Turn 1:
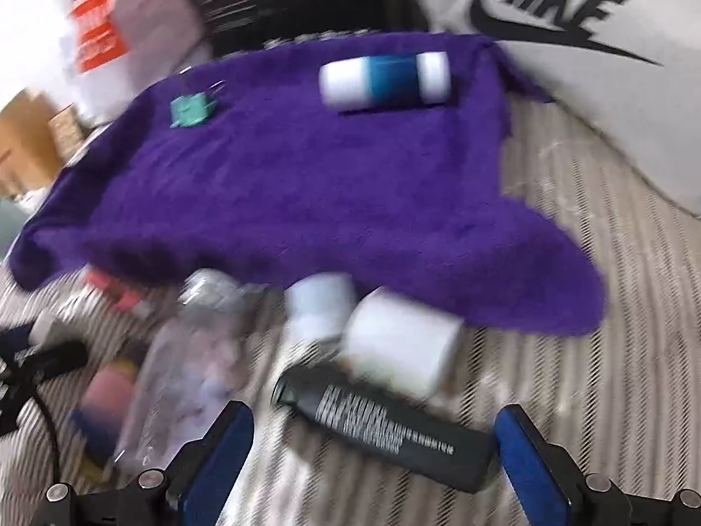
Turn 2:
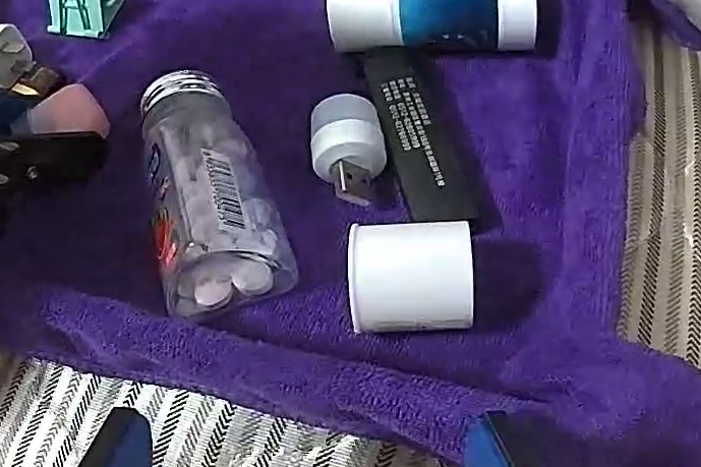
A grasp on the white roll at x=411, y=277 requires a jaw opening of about three centimetres.
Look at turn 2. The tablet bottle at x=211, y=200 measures three centimetres across.
